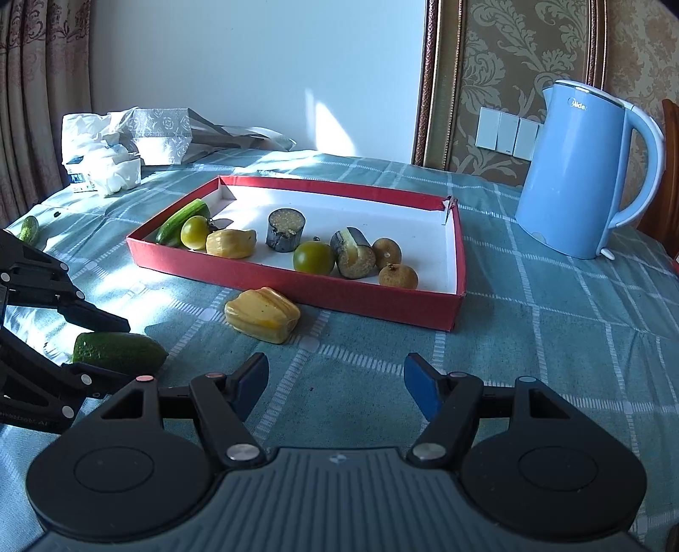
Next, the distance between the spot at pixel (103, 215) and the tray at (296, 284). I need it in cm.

approximately 38.0 cm

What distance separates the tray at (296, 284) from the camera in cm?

approximately 23.6 cm

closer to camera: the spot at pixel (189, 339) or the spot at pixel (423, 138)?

the spot at pixel (189, 339)

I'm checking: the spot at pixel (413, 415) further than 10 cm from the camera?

yes

